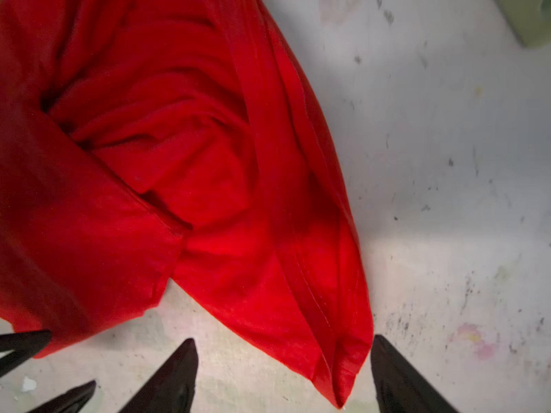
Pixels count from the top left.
Of the surface at (398, 362) and the surface at (413, 187), which one is farther from the camera? Format: JSON

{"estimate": "surface at (413, 187)"}

Which sits in front relative to the camera, the surface at (438, 175) or the surface at (172, 341)? Format: JSON

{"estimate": "surface at (438, 175)"}

Compute the norm of the vector from the surface at (172, 341) to the surface at (413, 187). Use centimetres. Round it. Format: JSON

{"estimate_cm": 21}

What is the depth value of the surface at (143, 173) in centimetres? Round it. Format: JSON

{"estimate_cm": 17}

